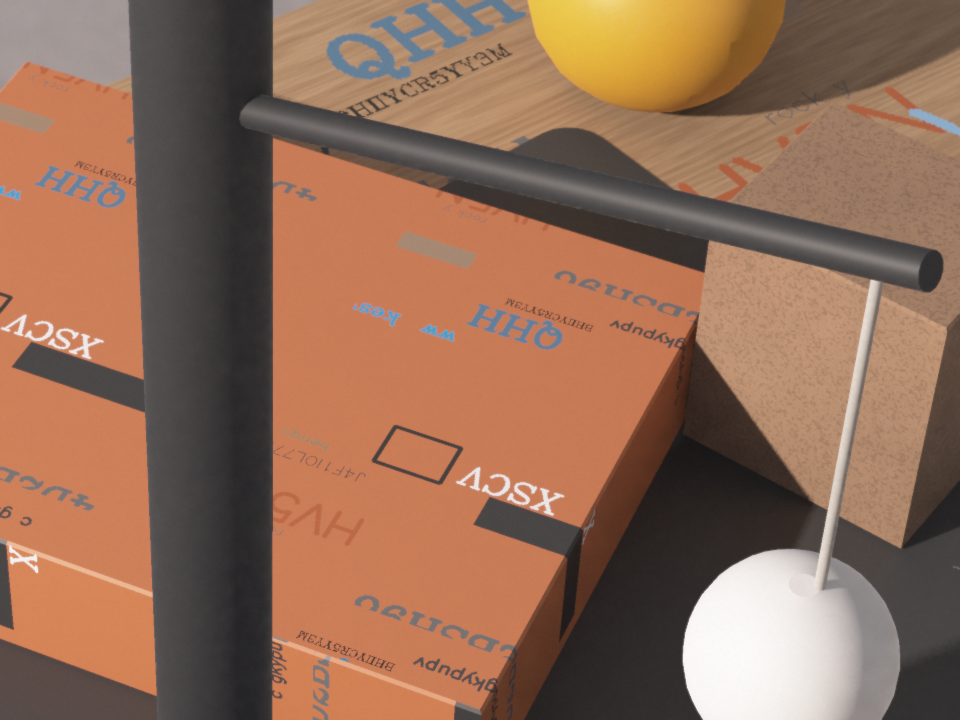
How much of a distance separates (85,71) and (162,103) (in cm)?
77.4

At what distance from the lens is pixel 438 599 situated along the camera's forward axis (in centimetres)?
73.7

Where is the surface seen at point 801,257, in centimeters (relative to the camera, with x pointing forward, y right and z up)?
(43.2, 4.6, 1.5)

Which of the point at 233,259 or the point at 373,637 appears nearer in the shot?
the point at 233,259

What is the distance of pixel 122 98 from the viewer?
2.856 feet

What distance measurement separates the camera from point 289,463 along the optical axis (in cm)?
76.8

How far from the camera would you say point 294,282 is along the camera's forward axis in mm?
817

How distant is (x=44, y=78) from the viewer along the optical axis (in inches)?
34.47

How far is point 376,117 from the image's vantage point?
3.058ft

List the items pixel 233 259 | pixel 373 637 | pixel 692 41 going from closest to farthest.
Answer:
pixel 233 259 < pixel 373 637 < pixel 692 41

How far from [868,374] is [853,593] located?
12.15 inches

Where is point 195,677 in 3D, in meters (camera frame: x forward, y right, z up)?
(0.607, -0.057, -0.064)

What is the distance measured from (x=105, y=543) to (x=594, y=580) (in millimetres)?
131

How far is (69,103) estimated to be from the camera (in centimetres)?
86.8

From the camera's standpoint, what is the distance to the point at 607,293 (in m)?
0.820

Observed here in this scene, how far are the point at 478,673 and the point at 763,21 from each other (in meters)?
0.270

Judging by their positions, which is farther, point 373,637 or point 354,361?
point 354,361

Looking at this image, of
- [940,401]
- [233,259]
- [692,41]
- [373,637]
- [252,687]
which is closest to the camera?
[233,259]

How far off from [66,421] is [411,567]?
10.1 centimetres

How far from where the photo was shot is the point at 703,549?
806 mm

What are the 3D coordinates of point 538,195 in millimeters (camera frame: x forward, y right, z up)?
(465, 9, 25)

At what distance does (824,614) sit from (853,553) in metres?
0.341
